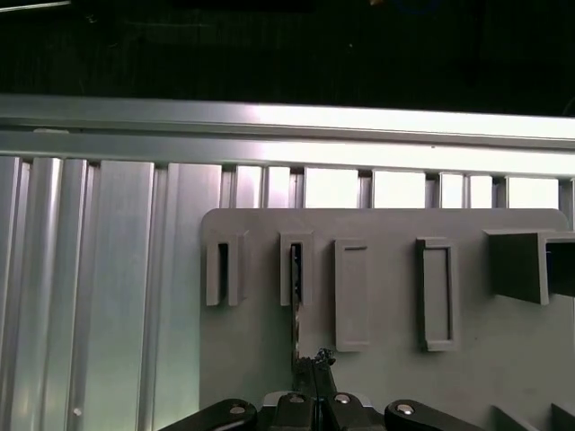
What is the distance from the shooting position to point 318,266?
0.196 metres

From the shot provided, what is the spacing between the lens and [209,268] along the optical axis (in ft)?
0.576

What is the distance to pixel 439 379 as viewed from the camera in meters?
0.195

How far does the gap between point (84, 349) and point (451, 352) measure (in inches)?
8.14

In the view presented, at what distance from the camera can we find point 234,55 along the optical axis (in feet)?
3.328

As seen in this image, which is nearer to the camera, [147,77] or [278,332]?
[278,332]

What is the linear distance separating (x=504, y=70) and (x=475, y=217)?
1.084 m

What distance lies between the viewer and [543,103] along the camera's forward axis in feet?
3.394

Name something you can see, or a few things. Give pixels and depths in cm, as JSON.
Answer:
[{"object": "pale grey plastic holder block", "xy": [503, 359], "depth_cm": 19.6}]

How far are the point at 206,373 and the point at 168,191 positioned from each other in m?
0.105

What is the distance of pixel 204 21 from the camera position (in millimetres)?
1019

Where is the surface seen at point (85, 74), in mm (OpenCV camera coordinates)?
(-569, -413, 1000)

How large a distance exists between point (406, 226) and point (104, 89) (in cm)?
105.9

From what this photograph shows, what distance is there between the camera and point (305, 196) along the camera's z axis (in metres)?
0.206

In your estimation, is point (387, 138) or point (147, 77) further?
point (147, 77)

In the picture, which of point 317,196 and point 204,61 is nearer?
point 317,196

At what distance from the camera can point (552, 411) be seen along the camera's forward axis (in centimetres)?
19.4

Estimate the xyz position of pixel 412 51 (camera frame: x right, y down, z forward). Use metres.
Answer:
(0.370, -0.494, 1.033)
